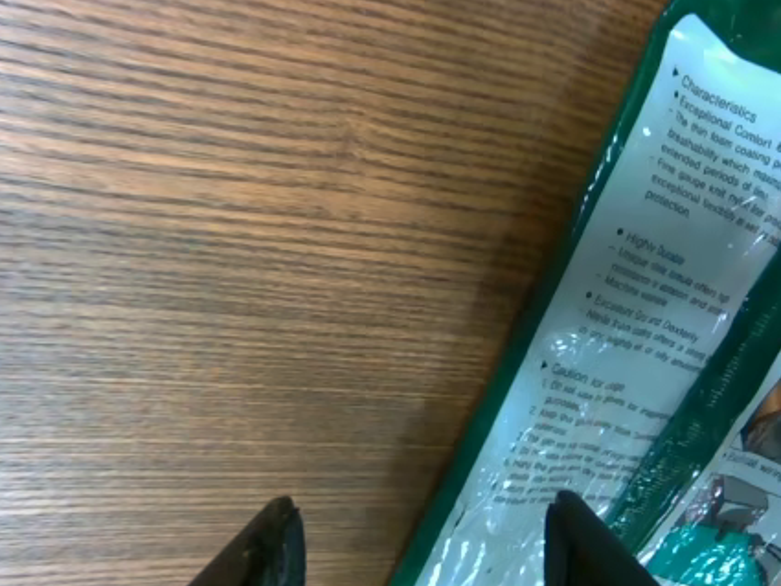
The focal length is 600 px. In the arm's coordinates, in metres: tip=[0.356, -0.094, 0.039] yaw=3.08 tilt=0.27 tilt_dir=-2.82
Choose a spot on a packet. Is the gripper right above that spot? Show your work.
Packet: at (737, 120)
Spot straight below the gripper: (368, 382)
Offset right in the image ≈ 0.085 m
Offset up in the image ≈ 0.060 m
Image right, in the arm's axes = (cos(yaw), sin(yaw)) = (cos(3.08), sin(3.08)) = (-0.998, 0.062)
Image up, in the arm's axes = (-sin(yaw), cos(yaw)) = (-0.062, -0.998)
Move = offset right × image right + offset up × image up = 0.085 × (-0.998, 0.062) + 0.060 × (-0.062, -0.998) = (-0.089, -0.055) m
Target = tip + move = (0.356, -0.094) + (-0.089, -0.055) = (0.267, -0.149) m
Length of the move = √((-0.089)² + (-0.055)²) = 0.105 m
Lined up (within 0.02 m)? 0.105 ≥ 0.02, so no
